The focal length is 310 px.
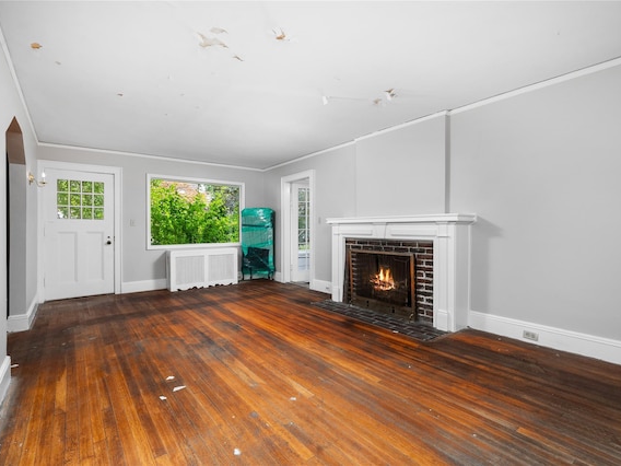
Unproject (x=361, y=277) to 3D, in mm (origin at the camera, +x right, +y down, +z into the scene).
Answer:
(690, 610, 4332)

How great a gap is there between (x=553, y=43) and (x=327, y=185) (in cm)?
333

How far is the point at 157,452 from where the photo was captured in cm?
148

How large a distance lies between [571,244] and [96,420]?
12.3 ft

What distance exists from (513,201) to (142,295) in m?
5.18

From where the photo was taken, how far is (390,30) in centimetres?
211

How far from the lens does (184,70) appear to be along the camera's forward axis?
8.30 ft

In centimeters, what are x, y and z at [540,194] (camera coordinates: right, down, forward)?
(211, -36, 296)

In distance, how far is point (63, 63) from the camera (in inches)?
93.8

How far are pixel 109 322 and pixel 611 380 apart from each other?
465cm

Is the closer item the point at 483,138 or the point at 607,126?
the point at 607,126

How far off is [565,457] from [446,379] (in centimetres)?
80

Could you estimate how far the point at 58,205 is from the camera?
459cm

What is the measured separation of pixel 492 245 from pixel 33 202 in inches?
209

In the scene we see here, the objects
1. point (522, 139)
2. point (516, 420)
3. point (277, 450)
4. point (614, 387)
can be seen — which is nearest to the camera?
point (277, 450)

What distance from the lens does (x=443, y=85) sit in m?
2.94

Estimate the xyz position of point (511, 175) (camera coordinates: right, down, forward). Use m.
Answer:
(1.95, -0.56, 3.14)

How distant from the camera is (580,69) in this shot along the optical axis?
107 inches

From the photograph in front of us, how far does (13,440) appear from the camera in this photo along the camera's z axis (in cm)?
155

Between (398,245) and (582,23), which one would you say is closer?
(582,23)

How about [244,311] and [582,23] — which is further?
[244,311]

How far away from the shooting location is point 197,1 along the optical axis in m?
1.78

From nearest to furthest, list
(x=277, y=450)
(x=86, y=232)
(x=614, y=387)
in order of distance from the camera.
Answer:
(x=277, y=450) → (x=614, y=387) → (x=86, y=232)
